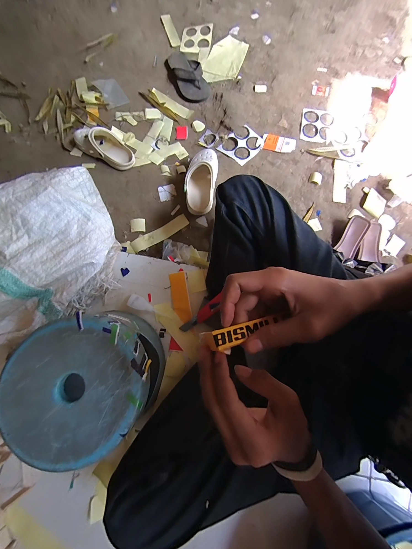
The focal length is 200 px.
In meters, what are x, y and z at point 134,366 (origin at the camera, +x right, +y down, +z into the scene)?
(-0.117, 0.152, 0.335)

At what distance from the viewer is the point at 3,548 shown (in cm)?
39.1

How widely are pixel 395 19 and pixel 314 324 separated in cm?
152.3

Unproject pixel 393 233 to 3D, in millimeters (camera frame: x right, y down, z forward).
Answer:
(615, -134, 672)

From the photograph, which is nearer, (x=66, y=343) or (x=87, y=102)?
(x=66, y=343)

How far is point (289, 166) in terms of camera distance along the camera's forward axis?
0.722m

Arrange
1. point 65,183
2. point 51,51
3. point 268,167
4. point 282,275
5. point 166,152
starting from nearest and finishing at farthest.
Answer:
point 282,275 < point 65,183 < point 268,167 < point 166,152 < point 51,51

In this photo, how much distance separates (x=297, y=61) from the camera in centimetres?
81.3

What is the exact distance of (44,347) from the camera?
334 millimetres

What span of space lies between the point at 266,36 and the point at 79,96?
2.617ft

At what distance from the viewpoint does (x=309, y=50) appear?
0.833m

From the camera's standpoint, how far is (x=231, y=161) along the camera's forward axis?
2.393 feet

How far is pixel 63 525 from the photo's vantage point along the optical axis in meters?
0.420

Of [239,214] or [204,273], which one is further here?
[204,273]

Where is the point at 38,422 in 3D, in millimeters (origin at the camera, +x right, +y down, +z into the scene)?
(-257, 227, 314)

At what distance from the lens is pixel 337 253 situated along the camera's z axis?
599 millimetres

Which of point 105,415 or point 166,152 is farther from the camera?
point 166,152

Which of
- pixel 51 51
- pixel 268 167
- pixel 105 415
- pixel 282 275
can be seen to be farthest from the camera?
pixel 51 51

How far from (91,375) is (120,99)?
1027 millimetres

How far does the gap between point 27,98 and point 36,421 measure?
1.160 metres

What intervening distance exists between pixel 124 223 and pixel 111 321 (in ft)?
1.393

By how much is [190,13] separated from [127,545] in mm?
1665

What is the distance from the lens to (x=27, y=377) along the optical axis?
0.328m
